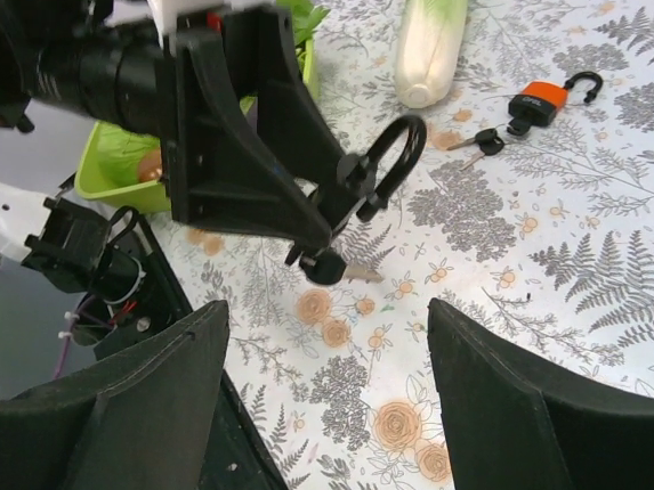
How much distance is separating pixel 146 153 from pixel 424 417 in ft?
1.614

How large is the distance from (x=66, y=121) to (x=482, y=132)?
24.99 inches

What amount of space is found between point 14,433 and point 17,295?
0.775 metres

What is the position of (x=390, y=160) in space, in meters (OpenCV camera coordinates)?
(0.075, -0.099, 0.524)

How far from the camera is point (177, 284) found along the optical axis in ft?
1.845

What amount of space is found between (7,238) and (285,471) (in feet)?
1.153

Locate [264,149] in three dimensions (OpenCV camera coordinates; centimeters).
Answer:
(-3.2, -4.8, 22.8)

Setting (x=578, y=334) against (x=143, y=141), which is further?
(x=143, y=141)

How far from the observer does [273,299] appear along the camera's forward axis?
1.609ft

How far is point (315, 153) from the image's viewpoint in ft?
0.955

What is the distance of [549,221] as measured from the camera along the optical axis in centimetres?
41.3

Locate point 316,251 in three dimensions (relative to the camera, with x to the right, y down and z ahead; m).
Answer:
(-0.006, 0.004, 0.282)

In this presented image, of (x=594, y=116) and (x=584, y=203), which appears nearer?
(x=584, y=203)

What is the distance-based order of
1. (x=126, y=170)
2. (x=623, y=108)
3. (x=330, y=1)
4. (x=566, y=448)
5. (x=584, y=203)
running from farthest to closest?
(x=330, y=1) > (x=126, y=170) > (x=623, y=108) > (x=584, y=203) > (x=566, y=448)

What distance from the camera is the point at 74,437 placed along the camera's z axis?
6.1 centimetres

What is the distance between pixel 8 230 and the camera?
441 millimetres

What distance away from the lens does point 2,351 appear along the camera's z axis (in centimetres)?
63.1

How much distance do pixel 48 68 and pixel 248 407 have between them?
0.328 m

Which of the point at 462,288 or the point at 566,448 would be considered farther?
the point at 462,288

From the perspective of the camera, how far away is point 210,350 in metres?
0.127

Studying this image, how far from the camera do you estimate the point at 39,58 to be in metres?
0.249

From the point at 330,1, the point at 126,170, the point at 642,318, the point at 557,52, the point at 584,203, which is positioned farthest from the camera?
the point at 330,1

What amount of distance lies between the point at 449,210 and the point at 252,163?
0.283 meters
